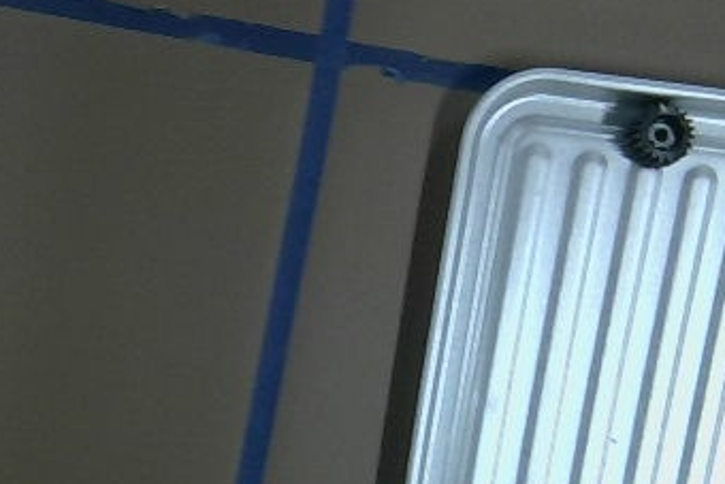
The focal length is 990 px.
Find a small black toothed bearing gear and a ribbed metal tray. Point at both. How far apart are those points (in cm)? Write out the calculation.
Small black toothed bearing gear: at (655, 139), depth ≈ 34.8 cm
Ribbed metal tray: at (674, 438), depth ≈ 37.1 cm
Difference across the image ≈ 10.9 cm
Depth difference = 37.1 - 34.8 = 2.3 cm
Total distance = √(difference across the image² + depth difference²) = √(10.9² + 2.3²) = 11.1 cm
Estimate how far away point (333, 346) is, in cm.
37.0
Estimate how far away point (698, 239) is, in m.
0.359
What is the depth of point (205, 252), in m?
0.365
